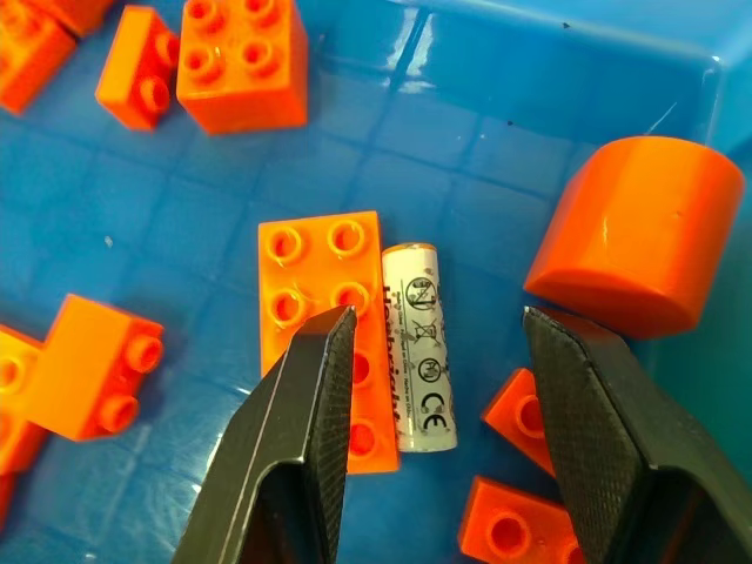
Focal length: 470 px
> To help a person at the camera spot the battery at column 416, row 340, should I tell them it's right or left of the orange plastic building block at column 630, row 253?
left
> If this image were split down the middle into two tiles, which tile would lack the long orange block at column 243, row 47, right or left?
right
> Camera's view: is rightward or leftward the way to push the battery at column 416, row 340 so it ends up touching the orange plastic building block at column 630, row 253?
rightward
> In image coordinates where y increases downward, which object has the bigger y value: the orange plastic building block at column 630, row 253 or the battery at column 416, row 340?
the battery
